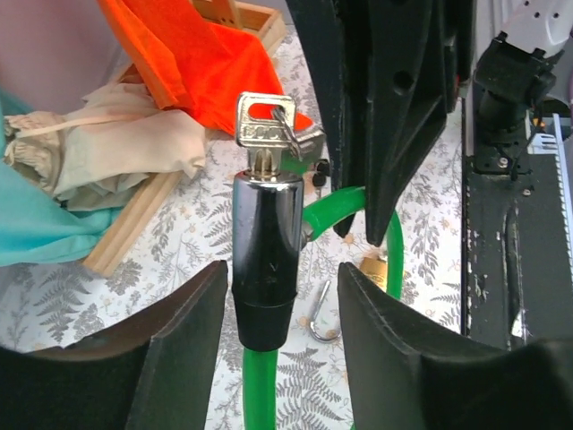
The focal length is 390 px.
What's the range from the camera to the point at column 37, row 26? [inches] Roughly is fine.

27 in

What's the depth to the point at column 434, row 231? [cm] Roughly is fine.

53 cm

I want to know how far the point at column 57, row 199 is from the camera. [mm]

604 mm

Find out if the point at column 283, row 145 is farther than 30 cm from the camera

nope

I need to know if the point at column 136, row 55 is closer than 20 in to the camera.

yep

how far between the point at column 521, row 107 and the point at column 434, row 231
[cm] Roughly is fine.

21 cm

